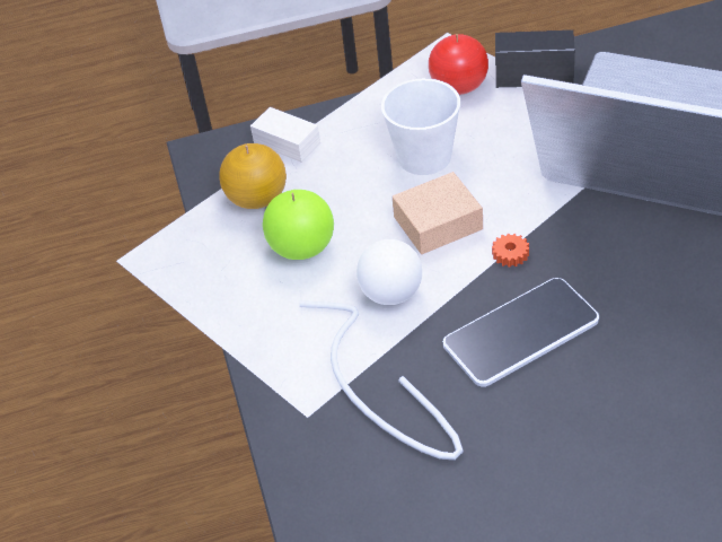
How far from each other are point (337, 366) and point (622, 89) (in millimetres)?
505

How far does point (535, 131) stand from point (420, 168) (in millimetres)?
166

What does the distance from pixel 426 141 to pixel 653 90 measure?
0.961 ft

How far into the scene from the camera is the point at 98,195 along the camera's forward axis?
2.639 meters

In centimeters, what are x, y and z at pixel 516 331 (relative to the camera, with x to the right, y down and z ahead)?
(15.2, 5.9, 117.1)

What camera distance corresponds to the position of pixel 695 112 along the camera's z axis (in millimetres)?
1077

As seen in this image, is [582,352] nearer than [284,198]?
Yes

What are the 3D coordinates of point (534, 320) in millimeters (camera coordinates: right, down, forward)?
(171, 49, 1179)

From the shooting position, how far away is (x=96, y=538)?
204.4 centimetres

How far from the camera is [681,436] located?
1.081 m

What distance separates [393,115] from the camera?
134.3 centimetres

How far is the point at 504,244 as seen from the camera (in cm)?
124.7

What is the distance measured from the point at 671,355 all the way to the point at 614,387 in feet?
0.227

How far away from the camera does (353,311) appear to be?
3.973 feet

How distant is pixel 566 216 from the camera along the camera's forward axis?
1.283m
